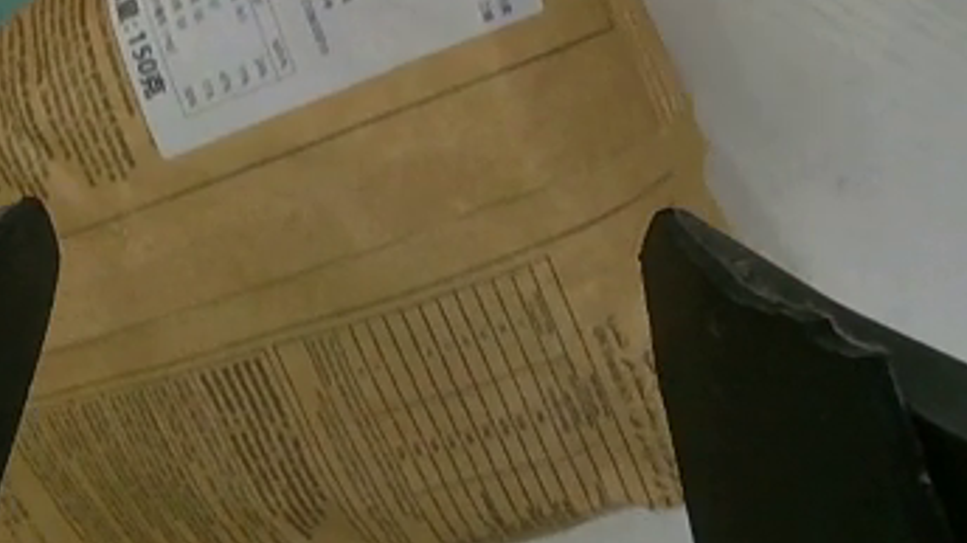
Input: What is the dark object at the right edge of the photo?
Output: A gripper finger
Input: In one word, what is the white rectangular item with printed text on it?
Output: Label
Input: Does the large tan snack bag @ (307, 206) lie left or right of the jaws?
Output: Left
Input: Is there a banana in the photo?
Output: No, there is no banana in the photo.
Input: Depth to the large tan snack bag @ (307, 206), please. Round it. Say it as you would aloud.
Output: Nine inches
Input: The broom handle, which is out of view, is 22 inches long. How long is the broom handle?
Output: The broom handle is 22 inches long.
